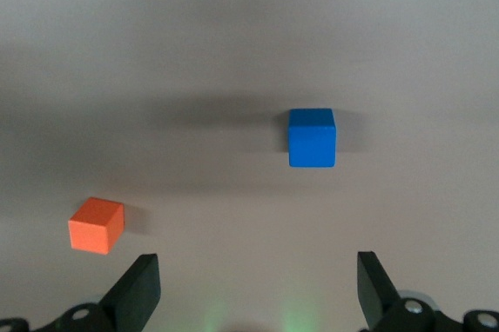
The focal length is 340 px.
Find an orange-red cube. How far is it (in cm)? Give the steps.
Position in the image: (96, 225)
Opposite edges: (70, 220), (123, 230)
Apparent span = sqrt((123 - 70)^2 + (230 - 220)^2) = 54 px
True span ≈ 7.0 cm
Distance = focal length * true span / apparent span = 340 * 7.0 / 54 = 44.1 cm
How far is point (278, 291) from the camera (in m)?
0.533
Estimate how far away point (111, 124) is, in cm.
41.5
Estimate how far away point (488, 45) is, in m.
0.344
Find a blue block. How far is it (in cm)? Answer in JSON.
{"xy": [312, 129], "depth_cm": 35.0}
